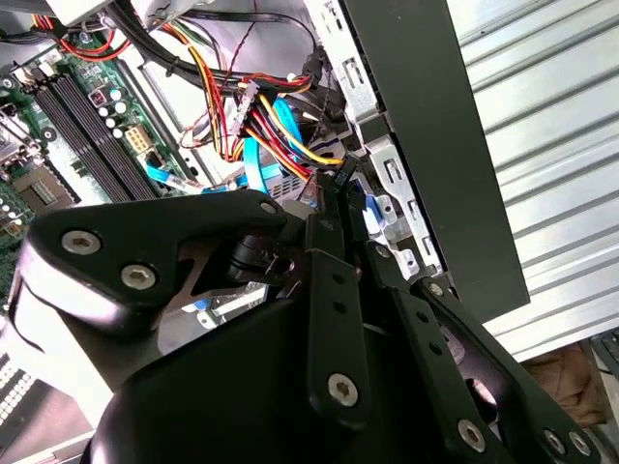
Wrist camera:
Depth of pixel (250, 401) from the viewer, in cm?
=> 6.3
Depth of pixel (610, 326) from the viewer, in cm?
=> 45.4
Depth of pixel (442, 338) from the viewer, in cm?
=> 9.0
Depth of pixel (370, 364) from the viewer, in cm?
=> 8.2
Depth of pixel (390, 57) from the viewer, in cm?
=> 15.4
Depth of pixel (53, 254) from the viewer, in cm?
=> 6.4
